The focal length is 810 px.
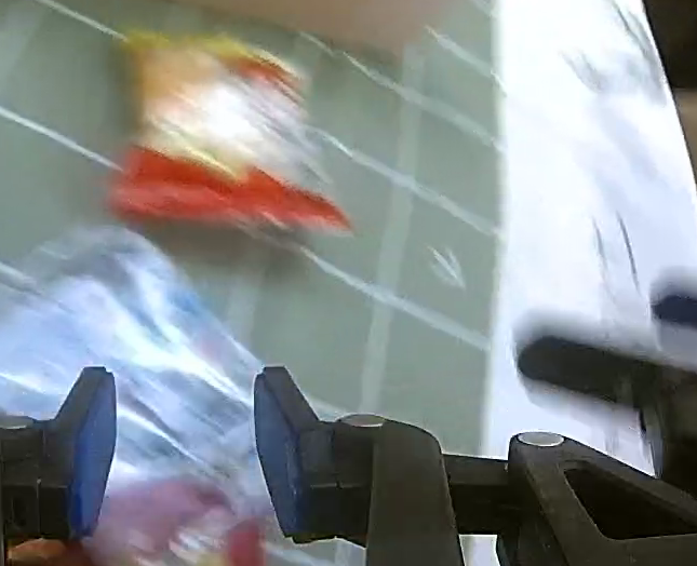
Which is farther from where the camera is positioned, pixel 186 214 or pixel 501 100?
pixel 501 100

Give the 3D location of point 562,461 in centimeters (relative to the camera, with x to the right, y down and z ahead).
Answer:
(2.7, 2.2, 9.5)

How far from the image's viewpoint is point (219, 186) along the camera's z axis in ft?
0.79

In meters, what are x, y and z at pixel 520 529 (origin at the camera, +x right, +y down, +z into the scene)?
(0.021, 0.029, 0.091)

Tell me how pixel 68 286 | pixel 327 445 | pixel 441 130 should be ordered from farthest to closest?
pixel 441 130 > pixel 68 286 > pixel 327 445

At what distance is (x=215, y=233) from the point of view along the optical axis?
25.3 centimetres

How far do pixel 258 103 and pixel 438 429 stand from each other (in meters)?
0.12

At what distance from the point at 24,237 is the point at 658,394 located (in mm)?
171

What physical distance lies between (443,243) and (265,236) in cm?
7.9

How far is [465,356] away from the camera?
11.48 inches

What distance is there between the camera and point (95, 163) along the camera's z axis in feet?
0.78

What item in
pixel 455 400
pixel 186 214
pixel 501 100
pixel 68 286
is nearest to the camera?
pixel 68 286

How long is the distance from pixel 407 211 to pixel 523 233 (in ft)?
0.20

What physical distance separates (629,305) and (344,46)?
17.3cm

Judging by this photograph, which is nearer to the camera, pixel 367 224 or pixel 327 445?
pixel 327 445

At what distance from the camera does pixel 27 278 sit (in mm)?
212

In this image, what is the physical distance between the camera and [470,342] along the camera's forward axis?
297 mm

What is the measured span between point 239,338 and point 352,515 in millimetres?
146

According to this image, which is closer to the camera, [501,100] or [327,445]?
[327,445]

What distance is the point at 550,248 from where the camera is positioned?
0.34 metres

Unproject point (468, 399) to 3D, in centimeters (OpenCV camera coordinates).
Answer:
(4.3, 4.1, 28.5)

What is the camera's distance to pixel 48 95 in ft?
0.78

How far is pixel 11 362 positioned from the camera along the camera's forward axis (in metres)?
0.19
